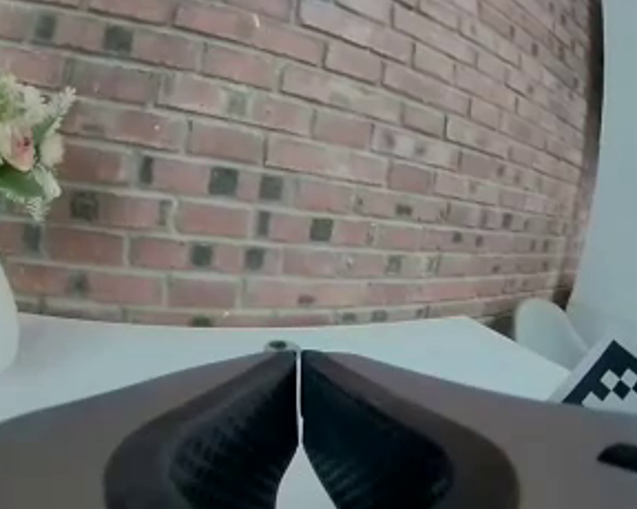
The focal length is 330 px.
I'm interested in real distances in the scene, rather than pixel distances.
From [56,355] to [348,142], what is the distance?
55.1 centimetres

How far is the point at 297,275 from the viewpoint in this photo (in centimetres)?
60.0

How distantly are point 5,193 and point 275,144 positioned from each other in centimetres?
37.6

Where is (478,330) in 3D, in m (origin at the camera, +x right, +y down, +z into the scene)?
(0.367, 0.183, 0.747)

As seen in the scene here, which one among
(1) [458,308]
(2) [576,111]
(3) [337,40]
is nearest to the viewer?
(3) [337,40]

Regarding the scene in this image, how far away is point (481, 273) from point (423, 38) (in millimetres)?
595

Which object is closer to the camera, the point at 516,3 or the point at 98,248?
the point at 98,248

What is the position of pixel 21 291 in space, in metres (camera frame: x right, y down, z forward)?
(-0.440, 0.074, 0.402)

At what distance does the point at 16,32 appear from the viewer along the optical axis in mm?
289

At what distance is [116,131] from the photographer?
0.40 m

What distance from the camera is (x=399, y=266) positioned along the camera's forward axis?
705 mm

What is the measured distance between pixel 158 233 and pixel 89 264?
114mm

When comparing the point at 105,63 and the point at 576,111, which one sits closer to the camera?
the point at 105,63

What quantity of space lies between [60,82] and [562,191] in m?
1.32

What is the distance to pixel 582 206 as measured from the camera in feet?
3.53

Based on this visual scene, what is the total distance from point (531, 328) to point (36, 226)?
110.7 centimetres

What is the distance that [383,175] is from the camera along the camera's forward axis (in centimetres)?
62.2

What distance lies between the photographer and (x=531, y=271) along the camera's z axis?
0.98 meters

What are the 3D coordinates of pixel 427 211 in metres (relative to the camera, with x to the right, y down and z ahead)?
(0.235, -0.088, 0.699)

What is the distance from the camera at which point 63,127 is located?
36.4cm

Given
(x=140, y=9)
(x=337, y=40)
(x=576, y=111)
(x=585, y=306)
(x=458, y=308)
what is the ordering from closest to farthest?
(x=140, y=9), (x=337, y=40), (x=458, y=308), (x=576, y=111), (x=585, y=306)

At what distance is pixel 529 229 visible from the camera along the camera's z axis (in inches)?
36.04

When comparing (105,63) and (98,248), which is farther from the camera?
(98,248)
